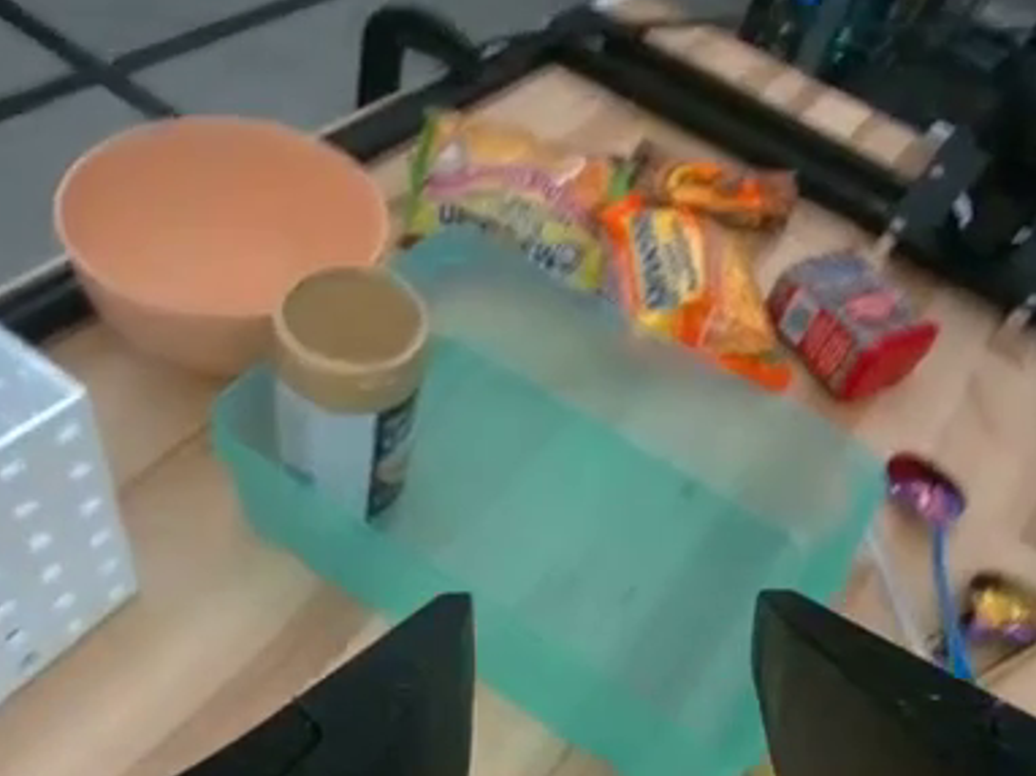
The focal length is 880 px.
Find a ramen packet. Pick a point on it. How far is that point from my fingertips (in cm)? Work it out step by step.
Where the fingertips would meet: at (629, 634), depth ~ 11.0 cm
Ramen packet: at (508, 185), depth ~ 52.5 cm
Ahead = object depth - fingertip depth = 52.5 - 11.0 = 41.5 cm
Right of the fingertips ~ -3.4 cm
Down from the fingertips ~ -19.5 cm
Distance = sqrt(ahead**2 + right**2 + down**2) = sqrt(41.5**2 + (-3.4)**2 + (-19.5)**2) = 46.0 cm
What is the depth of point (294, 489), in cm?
34.9
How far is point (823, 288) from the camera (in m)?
0.531
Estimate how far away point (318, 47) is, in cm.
233.1
